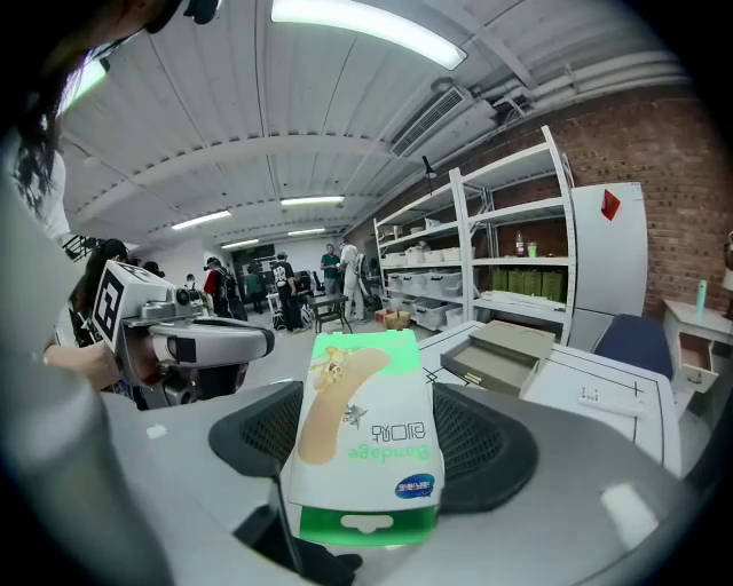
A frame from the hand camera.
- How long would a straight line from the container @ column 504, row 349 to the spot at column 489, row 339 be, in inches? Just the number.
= 2.4
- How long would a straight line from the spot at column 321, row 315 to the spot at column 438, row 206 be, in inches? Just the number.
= 102.7
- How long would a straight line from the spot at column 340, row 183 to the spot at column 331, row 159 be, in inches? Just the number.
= 36.3
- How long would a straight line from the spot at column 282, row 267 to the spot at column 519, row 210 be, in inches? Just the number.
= 134.3
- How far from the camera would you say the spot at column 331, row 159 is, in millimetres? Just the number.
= 2353
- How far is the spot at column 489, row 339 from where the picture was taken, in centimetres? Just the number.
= 48.0
